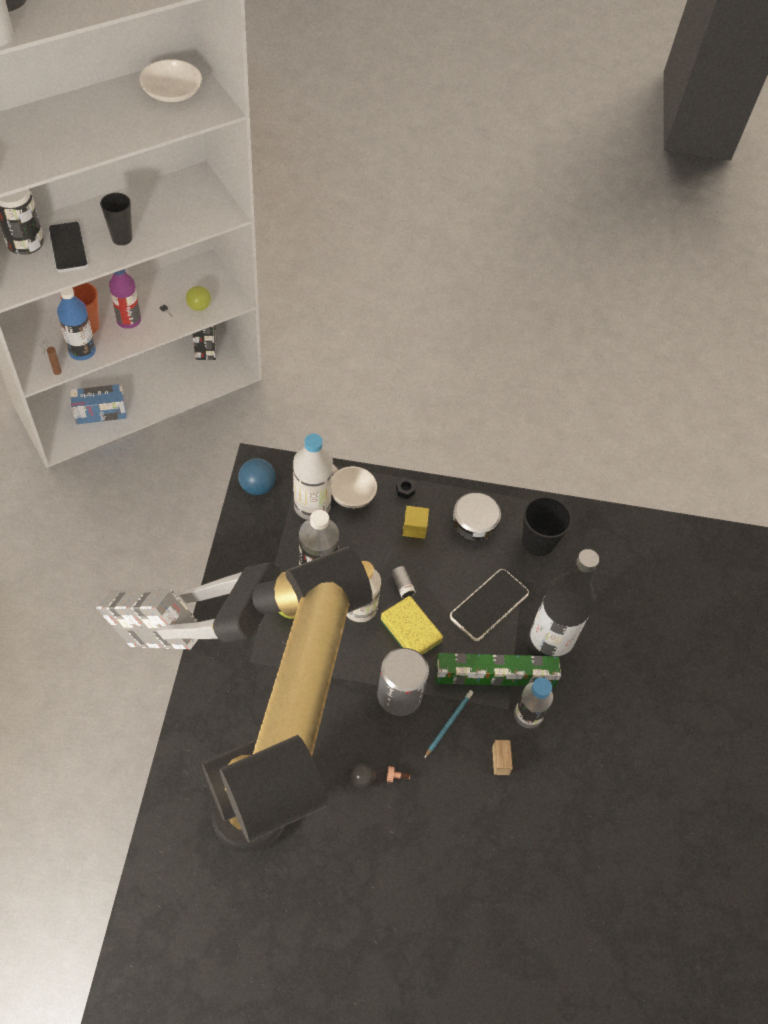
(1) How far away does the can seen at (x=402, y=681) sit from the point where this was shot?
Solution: Approx. 1.62 metres
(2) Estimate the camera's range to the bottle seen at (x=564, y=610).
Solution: Approx. 1.61 metres
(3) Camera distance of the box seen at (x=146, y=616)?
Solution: Approx. 1.58 metres
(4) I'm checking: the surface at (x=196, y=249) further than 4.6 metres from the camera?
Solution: No
